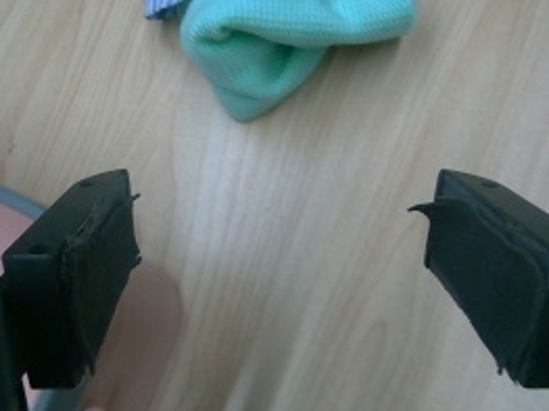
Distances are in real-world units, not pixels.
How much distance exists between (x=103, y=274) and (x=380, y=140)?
15.1 cm

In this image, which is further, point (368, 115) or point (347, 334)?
point (368, 115)

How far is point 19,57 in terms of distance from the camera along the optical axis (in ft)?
0.92

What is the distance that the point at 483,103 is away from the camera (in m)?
0.20

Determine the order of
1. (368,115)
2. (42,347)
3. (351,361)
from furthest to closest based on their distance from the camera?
1. (368,115)
2. (351,361)
3. (42,347)

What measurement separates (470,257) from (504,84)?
13.6cm

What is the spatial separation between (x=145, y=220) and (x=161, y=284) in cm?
3.5

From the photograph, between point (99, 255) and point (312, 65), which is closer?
point (99, 255)

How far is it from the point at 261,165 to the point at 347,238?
0.05 metres

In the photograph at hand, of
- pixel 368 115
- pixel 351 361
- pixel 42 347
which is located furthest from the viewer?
pixel 368 115

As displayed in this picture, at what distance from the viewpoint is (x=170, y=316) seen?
207 mm

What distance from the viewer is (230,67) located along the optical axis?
0.20 meters

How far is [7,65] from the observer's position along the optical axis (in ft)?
0.93

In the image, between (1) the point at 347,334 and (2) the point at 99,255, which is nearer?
(2) the point at 99,255

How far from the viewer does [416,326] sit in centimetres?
18.3

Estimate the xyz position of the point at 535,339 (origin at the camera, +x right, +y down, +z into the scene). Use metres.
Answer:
(0.042, 0.022, 0.076)

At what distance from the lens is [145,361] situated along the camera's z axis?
20.5 cm

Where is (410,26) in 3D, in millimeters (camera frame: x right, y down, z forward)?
(59, -78, 200)

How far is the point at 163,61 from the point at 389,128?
0.13 m

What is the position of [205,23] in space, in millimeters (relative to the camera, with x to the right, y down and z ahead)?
(-30, -78, 192)

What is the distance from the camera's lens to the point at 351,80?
0.21m

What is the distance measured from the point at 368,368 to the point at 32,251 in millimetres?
149

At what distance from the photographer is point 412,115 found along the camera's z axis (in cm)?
20.4
